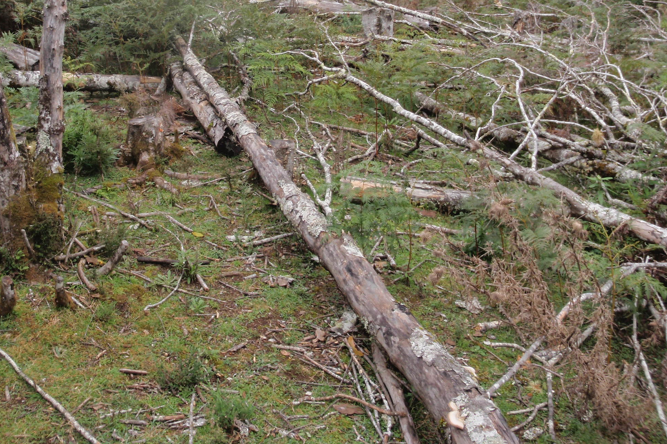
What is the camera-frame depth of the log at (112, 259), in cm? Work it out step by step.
Opposite edges: (128, 241), (98, 276)
Real span parallel to the image plane ~ 21.7 cm
Span in pixels = sqrt((128 - 98)**2 + (276 - 241)**2) = 46 px
Focal length ~ 710 px
Distance from the camera = focal length * real span / span in pixels = 710 * 21.7 / 46 = 334.9 cm
